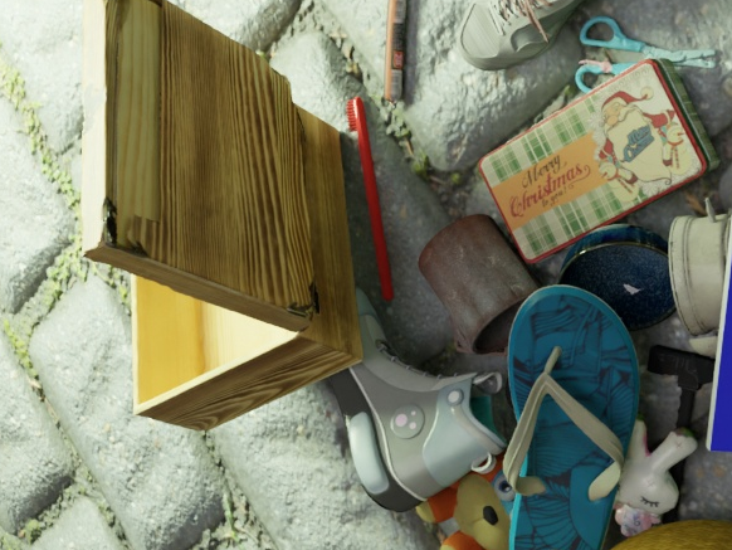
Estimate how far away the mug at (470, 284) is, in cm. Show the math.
Opposite edges: (445, 226), (505, 351)
True size across the view ~ 13.3 cm
Size in the image = sqrt((505 - 445)**2 + (351 - 226)**2) = 139 px
Focal length ~ 1150 px
Distance = focal length * true size / size in the image = 1150 * 13.3 / 139 = 110.0 cm
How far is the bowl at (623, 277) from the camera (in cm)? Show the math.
Opposite edges: (557, 281), (670, 281)
True size across the view ~ 10.1 cm
Size in the image = 670 - 557 = 113 px
Distance = focal length * true size / size in the image = 1150 * 10.1 / 113 = 102.8 cm
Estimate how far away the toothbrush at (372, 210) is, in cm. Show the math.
Opposite edges: (353, 96), (386, 301)
True size across the view ~ 21.7 cm
Size in the image = sqrt((386 - 353)**2 + (301 - 96)**2) = 208 px
Distance = focal length * true size / size in the image = 1150 * 21.7 / 208 = 120.0 cm
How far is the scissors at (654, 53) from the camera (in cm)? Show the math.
Opposite edges: (574, 78), (716, 51)
True size across the view ~ 12.9 cm
Size in the image = sqrt((716 - 574)**2 + (78 - 51)**2) = 145 px
Distance = focal length * true size / size in the image = 1150 * 12.9 / 145 = 102.3 cm
